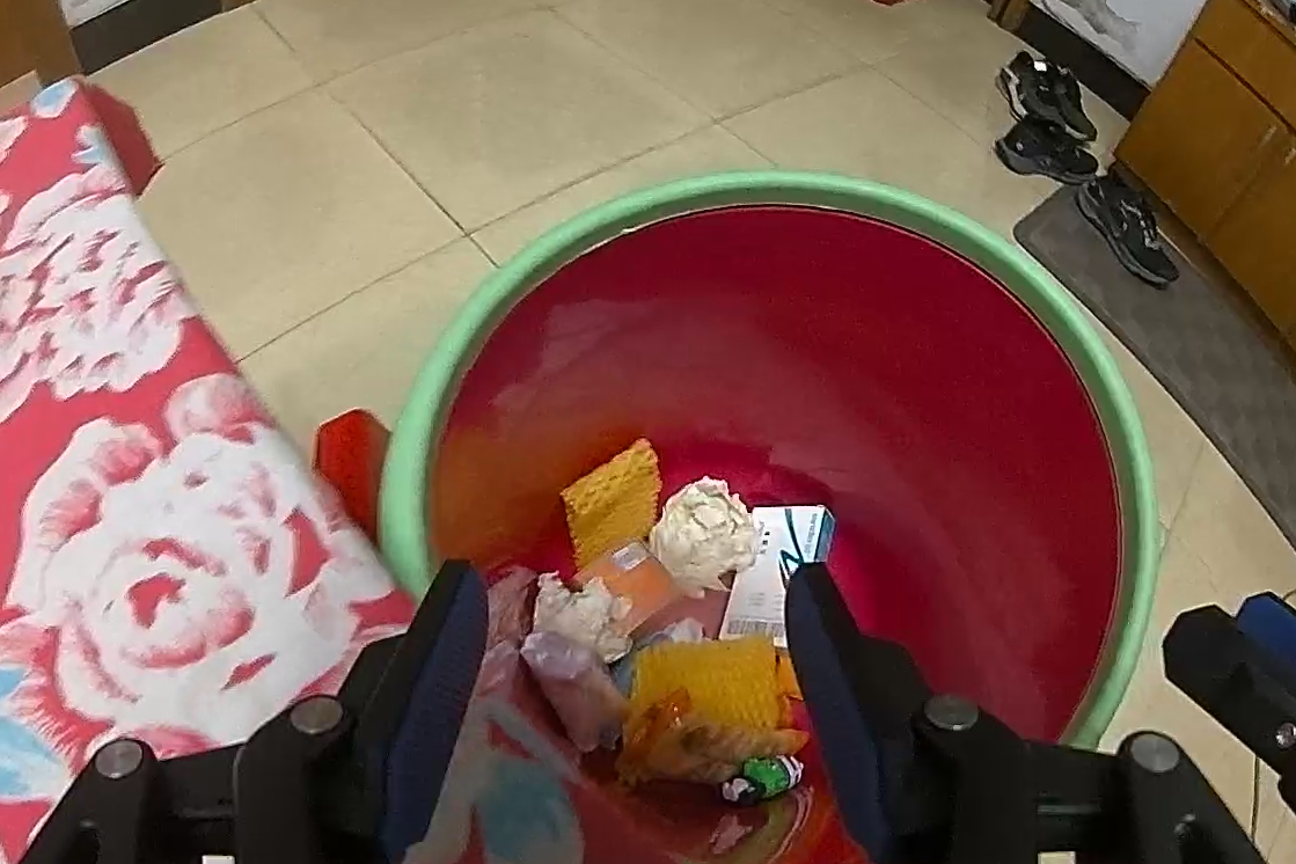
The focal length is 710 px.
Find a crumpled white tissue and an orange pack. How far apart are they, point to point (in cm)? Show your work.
Crumpled white tissue: at (707, 532), depth ≈ 40.1 cm
Orange pack: at (643, 579), depth ≈ 37.4 cm
Gap across the image ≈ 4.2 cm
Depth gap = 40.1 − 37.4 = 2.7 cm
Total distance = √(gap across the image² + depth gap²) = √(4.2² + 2.7²) = 5.0 cm
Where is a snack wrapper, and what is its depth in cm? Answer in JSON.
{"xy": [687, 745], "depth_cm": 31.2}
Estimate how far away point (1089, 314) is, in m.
1.056
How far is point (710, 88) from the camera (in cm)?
123.4
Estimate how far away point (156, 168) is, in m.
0.315
